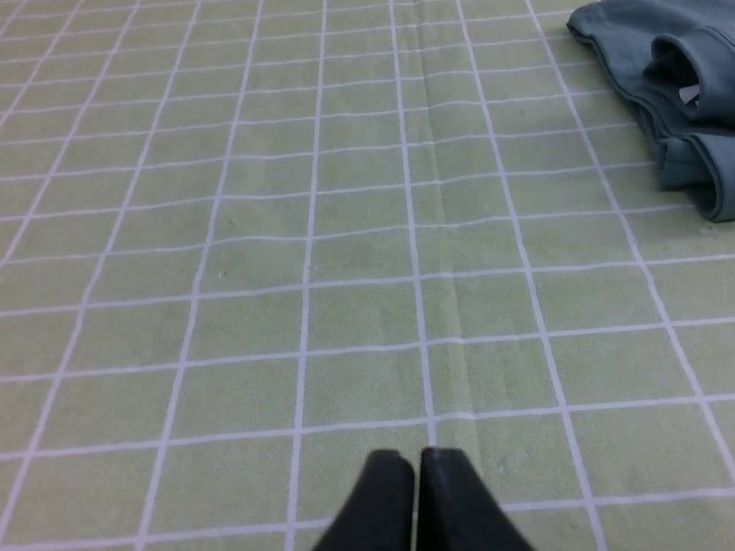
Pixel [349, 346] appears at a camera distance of 0.326 metres.
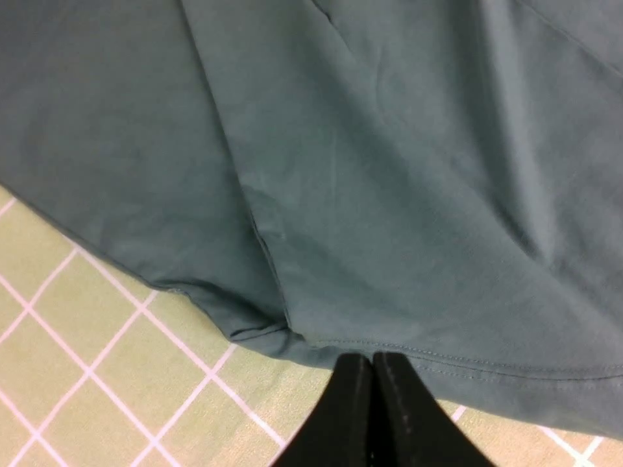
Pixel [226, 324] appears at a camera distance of 0.251 metres.
